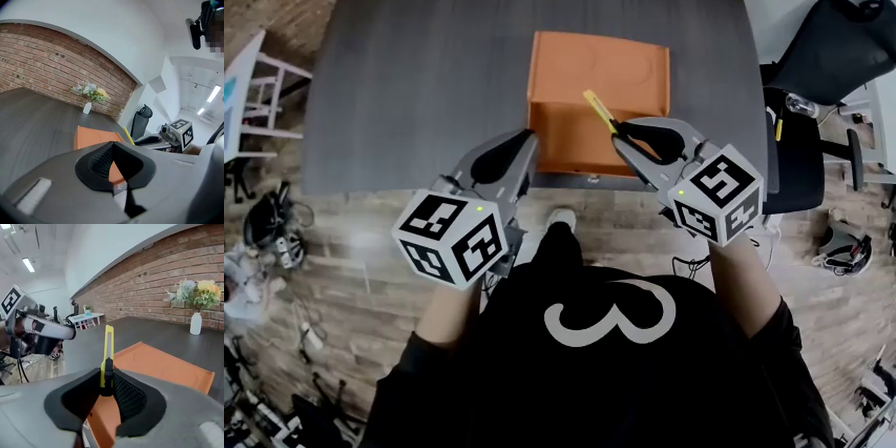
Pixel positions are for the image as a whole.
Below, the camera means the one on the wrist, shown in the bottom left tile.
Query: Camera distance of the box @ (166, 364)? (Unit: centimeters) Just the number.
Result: 21.4
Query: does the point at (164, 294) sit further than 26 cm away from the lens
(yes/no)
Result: yes
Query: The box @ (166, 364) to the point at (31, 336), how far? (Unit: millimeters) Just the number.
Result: 347
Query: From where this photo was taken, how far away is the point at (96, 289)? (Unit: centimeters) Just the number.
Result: 155.9
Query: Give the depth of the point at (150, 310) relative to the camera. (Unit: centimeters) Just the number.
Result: 80.2
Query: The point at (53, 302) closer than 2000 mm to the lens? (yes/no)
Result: no
